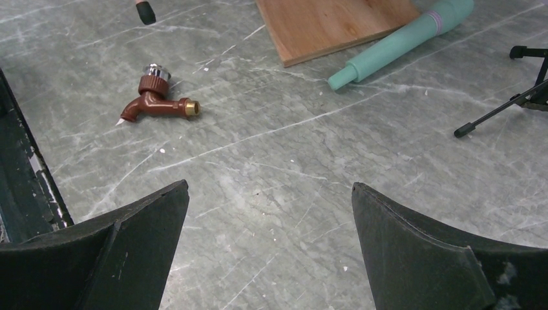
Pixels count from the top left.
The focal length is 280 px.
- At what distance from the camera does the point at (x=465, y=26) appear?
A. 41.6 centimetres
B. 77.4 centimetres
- A
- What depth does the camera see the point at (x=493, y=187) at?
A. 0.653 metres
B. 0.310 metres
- B
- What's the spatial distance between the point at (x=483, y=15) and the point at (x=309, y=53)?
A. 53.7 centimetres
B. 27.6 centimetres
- B
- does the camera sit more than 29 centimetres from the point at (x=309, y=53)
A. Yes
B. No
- A
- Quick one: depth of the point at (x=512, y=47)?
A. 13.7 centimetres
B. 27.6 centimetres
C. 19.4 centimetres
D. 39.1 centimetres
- D
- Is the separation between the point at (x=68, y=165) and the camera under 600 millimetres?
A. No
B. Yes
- B
